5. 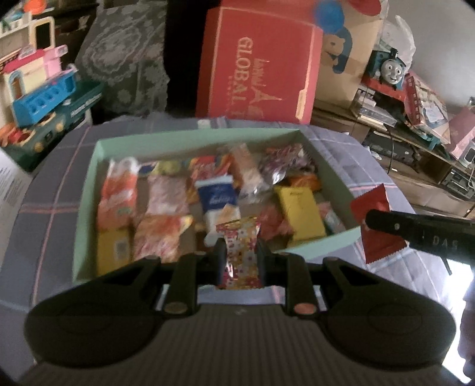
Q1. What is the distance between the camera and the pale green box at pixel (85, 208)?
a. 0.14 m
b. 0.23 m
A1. b

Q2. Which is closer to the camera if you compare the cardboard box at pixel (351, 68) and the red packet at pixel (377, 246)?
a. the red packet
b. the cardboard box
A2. a

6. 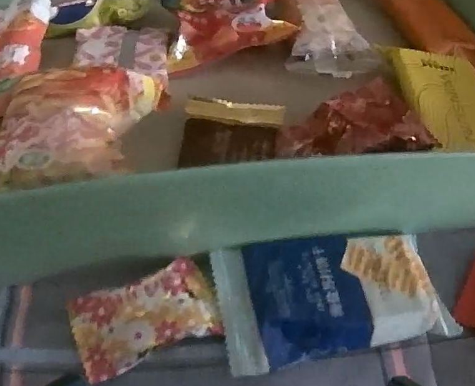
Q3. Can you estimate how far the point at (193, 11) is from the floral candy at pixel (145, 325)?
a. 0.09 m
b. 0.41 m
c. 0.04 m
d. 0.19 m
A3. d

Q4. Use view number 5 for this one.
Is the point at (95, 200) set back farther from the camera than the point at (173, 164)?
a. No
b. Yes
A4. a

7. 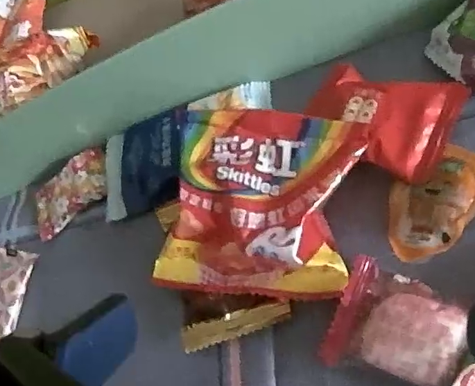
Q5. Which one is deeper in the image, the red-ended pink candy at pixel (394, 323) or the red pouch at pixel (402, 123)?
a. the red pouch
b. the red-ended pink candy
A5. a

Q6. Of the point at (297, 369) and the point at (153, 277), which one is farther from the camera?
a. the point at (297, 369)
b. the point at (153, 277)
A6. b

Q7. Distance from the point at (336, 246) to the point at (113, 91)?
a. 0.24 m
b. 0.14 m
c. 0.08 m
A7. b

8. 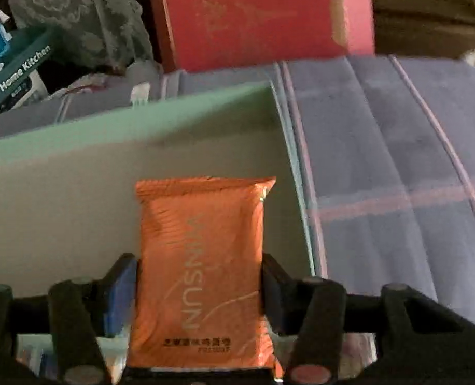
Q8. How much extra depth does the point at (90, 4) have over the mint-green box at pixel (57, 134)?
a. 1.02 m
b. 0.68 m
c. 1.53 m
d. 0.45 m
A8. d

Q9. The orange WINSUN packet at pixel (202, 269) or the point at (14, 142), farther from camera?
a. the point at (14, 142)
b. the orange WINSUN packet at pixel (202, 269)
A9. a

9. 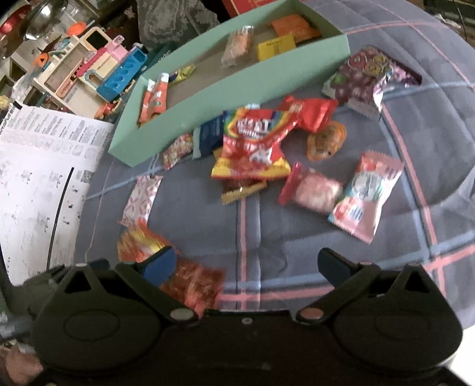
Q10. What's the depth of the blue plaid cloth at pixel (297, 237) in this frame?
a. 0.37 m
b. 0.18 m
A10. b

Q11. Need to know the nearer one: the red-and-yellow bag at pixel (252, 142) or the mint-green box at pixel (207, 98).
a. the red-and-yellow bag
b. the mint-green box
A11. a

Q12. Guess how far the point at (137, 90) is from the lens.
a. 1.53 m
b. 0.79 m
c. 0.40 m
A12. c

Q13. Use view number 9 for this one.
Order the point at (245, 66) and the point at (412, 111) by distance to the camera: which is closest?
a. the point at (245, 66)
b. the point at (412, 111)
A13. b

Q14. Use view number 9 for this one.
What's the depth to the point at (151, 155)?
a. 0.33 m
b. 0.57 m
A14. a

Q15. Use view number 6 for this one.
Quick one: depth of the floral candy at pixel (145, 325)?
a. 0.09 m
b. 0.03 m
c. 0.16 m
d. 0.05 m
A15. c

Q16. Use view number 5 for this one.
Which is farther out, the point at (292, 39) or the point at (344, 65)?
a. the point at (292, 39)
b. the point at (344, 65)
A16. b

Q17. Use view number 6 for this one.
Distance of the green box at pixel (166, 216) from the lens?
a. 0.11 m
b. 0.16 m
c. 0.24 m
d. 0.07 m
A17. b

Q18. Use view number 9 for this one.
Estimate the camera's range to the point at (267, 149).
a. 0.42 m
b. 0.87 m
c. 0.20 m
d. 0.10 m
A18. c

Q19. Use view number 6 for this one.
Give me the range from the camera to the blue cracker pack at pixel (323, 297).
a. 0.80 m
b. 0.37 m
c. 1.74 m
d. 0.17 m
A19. d

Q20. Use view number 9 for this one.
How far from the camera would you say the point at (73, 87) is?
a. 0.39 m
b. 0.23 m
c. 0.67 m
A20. c

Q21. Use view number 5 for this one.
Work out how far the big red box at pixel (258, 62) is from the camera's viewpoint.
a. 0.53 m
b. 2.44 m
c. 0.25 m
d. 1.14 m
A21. a

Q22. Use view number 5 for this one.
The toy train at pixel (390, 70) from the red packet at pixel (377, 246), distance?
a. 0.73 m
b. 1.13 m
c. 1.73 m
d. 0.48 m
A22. a

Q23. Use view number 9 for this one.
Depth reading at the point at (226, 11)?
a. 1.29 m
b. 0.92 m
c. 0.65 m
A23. c

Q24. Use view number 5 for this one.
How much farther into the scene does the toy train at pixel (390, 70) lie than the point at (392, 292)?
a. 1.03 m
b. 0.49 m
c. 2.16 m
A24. b

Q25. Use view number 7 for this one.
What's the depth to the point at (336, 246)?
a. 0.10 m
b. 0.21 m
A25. b

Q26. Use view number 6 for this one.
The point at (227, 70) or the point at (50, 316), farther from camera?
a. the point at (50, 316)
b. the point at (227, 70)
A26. b

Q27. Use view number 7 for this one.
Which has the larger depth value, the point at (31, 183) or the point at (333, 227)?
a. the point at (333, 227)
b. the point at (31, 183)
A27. b

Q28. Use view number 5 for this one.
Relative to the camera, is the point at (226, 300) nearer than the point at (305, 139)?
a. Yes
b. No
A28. a

